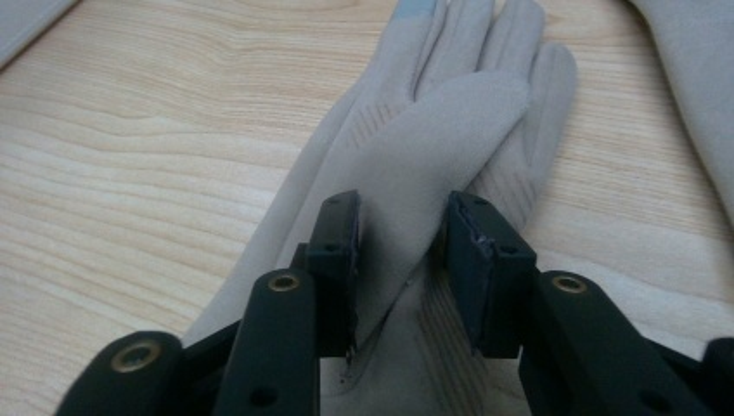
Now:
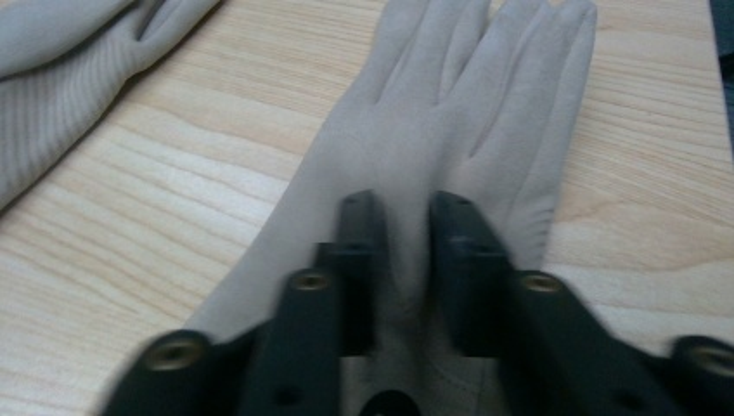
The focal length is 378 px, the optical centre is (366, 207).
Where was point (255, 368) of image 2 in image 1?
on the gripper
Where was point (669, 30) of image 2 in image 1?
out of view
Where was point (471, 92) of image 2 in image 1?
out of view
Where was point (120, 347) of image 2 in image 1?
out of view
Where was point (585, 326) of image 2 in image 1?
on the gripper
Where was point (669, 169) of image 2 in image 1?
out of view
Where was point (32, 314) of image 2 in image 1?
out of view
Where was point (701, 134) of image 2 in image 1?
out of view
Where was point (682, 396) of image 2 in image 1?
on the gripper
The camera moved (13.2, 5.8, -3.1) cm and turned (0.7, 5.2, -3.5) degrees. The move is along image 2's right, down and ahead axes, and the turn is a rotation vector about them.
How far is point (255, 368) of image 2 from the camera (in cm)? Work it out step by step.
In image 1: it moves with the camera, so can't triangulate
Depth ≈ 5.1 cm
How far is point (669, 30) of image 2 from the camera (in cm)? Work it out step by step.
In image 1: out of view, so can't triangulate
Depth ≈ 16.9 cm
